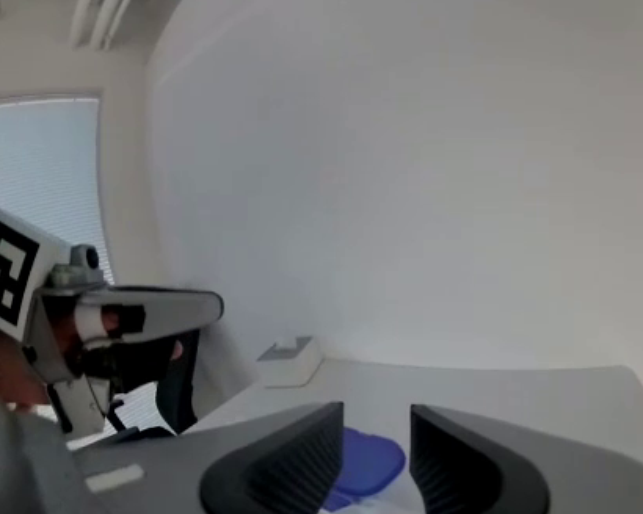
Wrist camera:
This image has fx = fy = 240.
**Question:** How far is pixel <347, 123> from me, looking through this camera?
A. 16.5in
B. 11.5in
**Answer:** A

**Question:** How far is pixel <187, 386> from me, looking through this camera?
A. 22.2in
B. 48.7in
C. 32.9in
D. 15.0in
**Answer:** C

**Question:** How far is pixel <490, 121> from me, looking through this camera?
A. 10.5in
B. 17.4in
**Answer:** A

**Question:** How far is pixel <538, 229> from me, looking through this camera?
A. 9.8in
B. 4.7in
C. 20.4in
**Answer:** A

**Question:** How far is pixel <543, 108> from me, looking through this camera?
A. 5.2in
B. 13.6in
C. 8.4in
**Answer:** C

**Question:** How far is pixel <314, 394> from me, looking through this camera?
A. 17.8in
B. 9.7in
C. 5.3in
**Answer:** A

